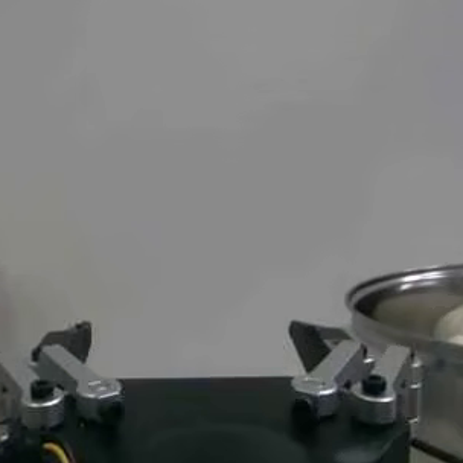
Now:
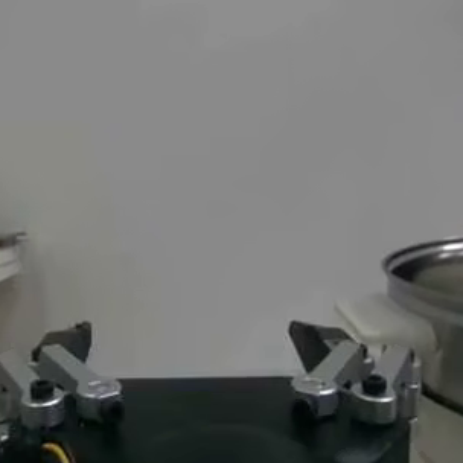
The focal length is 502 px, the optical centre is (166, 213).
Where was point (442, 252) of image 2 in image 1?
[403, 283]
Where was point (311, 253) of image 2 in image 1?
[281, 282]
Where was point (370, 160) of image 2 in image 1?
[336, 190]
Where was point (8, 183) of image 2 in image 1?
out of view
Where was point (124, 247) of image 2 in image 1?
[95, 277]
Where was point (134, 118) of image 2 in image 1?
[105, 148]
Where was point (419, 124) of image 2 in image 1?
[382, 155]
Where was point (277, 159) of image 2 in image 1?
[247, 189]
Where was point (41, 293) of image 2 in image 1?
[11, 325]
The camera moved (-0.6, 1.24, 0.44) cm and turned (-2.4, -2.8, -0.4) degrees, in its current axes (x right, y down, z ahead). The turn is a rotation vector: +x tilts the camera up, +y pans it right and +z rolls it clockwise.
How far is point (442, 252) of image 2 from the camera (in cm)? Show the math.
Match in image 1: (403, 283)
Lens distortion: small
Corrected for the turn = (403, 283) rotated by (2.4, 2.8, 0.4) degrees = (432, 265)
Shift in y = 265 - 252 = 13 px
Pixels from centre = 265 - 213 = 52 px
Depth = (focal length * move down - pixels from centre * move ahead) / shift = (502 * 1.24 - 52 * 0.44) / 13 = (622.48 - 22.88) / 13 = 599.6 / 13 = 46.1 cm
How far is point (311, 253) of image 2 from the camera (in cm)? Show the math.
Match in image 1: (281, 282)
Lens distortion: small
Corrected for the turn = (281, 282) rotated by (2.4, 2.8, 0.4) degrees = (306, 262)
Shift in y = 262 - 253 = 9 px, too small to triangulate
Depth by eye ≈ 69.6 cm
